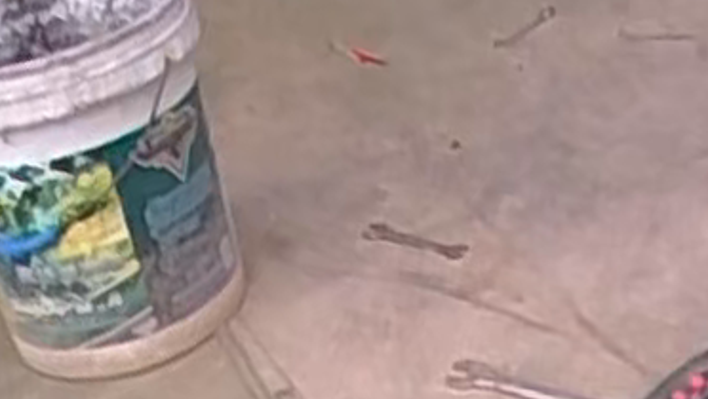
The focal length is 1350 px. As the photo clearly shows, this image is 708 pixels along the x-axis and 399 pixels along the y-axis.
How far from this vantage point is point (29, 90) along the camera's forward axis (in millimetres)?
1289

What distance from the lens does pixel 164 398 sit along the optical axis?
4.660 feet

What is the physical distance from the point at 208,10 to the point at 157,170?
1.165 m

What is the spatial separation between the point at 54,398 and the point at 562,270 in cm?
55.9

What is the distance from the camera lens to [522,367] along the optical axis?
1.347 meters

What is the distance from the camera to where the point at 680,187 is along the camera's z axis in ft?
5.059

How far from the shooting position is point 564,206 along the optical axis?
1.590 meters

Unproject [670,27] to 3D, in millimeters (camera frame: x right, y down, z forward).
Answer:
(460, -250, 1936)

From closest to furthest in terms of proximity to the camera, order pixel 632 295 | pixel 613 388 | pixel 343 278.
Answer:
pixel 613 388 < pixel 632 295 < pixel 343 278

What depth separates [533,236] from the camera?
154.9 centimetres

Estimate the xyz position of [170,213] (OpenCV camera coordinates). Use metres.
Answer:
(-0.191, 0.015, 1.422)

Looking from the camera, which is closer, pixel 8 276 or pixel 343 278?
pixel 8 276

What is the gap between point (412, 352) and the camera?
1.390 metres

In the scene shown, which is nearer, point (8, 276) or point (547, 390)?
point (547, 390)

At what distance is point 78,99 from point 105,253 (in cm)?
19.1

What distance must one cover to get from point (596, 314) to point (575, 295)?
0.138 feet

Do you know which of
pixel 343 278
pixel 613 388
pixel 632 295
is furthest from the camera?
pixel 343 278

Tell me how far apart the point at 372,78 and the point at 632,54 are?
0.383m

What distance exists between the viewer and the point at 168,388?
56.78 inches

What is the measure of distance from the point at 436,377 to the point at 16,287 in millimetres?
454

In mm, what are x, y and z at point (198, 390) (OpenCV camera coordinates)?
(-161, 199, 1423)

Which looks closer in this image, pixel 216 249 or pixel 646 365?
pixel 646 365

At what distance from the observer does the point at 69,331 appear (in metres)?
1.451
